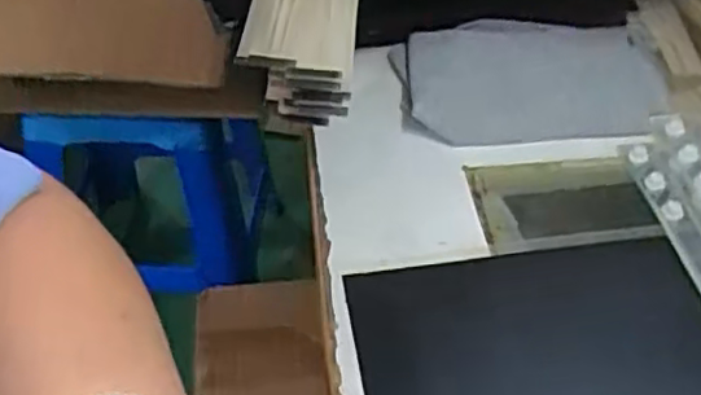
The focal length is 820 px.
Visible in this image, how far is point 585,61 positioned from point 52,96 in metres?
0.769

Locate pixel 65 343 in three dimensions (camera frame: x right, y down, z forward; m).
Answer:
(-0.101, 0.052, 0.291)

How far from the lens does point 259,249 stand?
1.699 meters

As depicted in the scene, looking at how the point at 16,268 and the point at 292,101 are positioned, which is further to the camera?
the point at 292,101

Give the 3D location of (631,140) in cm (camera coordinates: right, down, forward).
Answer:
(16.3, -3.3, 47.5)

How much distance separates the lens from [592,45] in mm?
531

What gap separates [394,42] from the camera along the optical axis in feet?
1.800

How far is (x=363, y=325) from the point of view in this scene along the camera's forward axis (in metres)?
0.374

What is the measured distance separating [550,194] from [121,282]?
23.6 cm

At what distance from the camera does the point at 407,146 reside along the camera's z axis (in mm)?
475

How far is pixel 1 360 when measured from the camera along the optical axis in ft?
0.930

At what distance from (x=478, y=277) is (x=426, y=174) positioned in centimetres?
9.6

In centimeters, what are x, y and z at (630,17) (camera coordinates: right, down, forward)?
(18.8, -12.1, 55.0)

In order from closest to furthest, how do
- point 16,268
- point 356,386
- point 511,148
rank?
point 16,268 → point 356,386 → point 511,148

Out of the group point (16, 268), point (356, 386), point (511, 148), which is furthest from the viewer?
point (511, 148)

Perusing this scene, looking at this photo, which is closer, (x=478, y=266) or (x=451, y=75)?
(x=478, y=266)

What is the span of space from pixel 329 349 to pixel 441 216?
14.6cm

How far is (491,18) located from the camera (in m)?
0.536

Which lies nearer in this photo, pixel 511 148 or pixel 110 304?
pixel 110 304

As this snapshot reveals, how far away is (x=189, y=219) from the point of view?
5.275ft

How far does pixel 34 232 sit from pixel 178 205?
4.272 ft

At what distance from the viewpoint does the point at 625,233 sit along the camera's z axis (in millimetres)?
419
